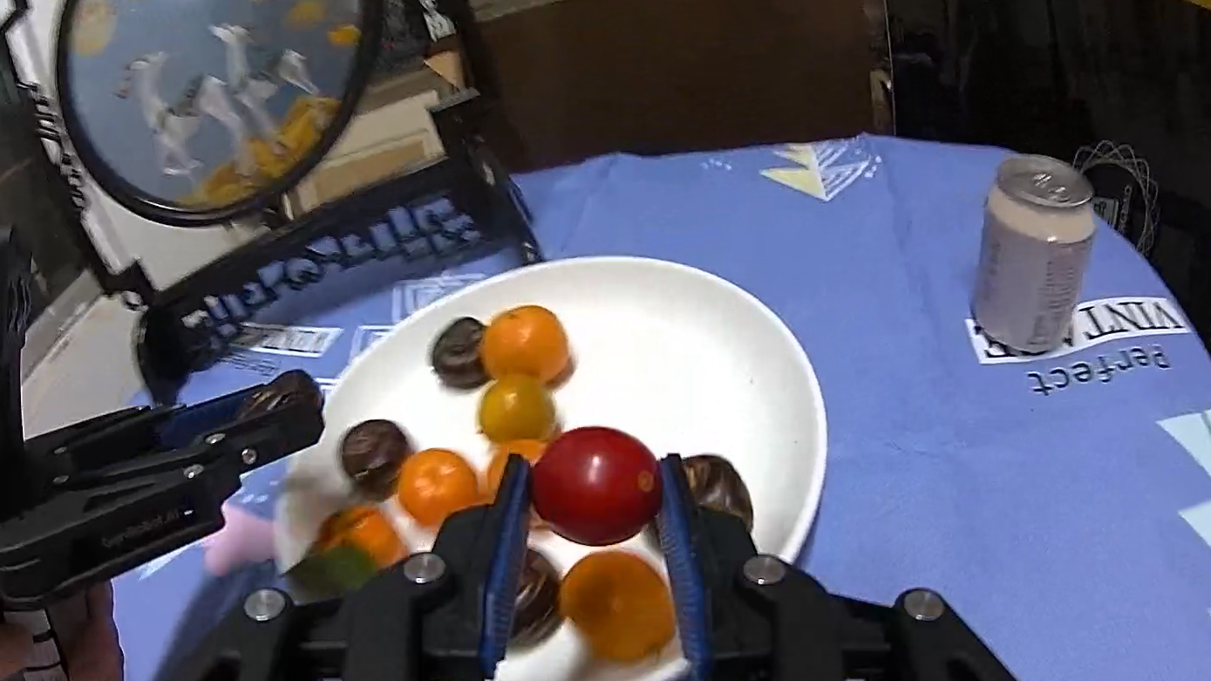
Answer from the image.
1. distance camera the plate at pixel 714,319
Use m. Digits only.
0.269
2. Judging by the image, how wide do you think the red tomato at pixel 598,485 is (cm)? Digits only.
2.8
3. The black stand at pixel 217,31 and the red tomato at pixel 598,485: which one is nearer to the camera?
red tomato
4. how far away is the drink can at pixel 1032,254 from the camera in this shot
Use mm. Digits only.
183
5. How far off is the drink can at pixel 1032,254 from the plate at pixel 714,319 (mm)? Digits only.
168
